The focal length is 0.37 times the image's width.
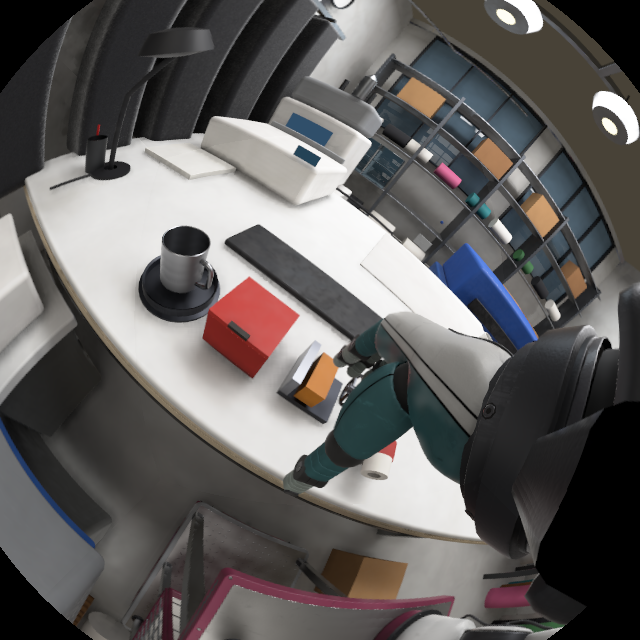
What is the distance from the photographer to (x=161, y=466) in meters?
0.724

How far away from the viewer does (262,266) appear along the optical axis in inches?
24.73

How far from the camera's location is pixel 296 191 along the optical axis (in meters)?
0.956

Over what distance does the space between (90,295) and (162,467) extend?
82.1 cm

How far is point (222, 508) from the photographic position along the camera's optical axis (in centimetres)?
74.8

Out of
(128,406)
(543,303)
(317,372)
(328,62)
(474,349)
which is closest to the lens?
(474,349)

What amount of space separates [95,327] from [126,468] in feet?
2.492

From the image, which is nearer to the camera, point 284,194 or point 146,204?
point 146,204

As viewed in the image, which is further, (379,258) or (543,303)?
(543,303)

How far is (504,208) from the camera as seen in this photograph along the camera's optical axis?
2.949 metres

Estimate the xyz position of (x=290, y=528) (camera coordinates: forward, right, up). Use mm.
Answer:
(820, -142, -1005)

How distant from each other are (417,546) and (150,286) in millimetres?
1990

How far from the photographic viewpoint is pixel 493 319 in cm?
178.1

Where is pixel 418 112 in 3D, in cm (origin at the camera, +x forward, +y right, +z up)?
(214.4, 134.8, 283.9)

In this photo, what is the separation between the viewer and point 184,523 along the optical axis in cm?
53.8

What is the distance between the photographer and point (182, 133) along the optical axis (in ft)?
3.050

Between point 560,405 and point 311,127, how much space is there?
1864 millimetres

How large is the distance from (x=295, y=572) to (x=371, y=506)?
0.715 metres

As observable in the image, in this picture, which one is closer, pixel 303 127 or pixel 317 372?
pixel 317 372

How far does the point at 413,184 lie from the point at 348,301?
385.9 centimetres

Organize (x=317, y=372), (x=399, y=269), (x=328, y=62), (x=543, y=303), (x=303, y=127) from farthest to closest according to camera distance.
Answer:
(x=543, y=303), (x=328, y=62), (x=303, y=127), (x=399, y=269), (x=317, y=372)

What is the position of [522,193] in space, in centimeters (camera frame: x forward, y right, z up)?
(258.4, 349.3, 218.2)

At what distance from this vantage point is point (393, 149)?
3.180m
